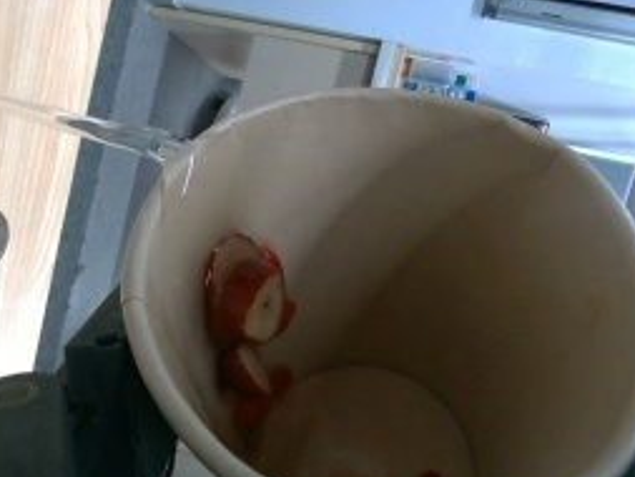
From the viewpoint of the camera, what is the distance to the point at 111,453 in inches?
2.89

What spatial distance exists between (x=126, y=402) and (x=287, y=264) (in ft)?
0.198

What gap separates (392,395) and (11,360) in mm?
392

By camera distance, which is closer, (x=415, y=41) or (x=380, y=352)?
(x=380, y=352)

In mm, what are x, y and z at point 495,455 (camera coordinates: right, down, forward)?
(40, 48, 119)

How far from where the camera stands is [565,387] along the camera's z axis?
0.089 m

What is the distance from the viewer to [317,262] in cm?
13.3

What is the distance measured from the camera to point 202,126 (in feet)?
6.742

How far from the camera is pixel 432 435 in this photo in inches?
5.64

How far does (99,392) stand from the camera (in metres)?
0.071

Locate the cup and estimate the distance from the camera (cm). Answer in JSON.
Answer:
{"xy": [488, 274], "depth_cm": 11.7}

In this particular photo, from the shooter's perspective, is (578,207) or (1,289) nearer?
(578,207)

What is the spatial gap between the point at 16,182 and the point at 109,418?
38.2cm

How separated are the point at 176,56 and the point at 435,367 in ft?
5.893

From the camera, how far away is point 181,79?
182.2 centimetres

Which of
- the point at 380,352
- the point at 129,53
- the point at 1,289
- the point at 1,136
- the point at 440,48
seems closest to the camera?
the point at 380,352

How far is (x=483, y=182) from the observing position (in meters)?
0.106

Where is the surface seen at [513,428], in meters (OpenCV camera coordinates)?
(0.040, 0.039, 0.110)
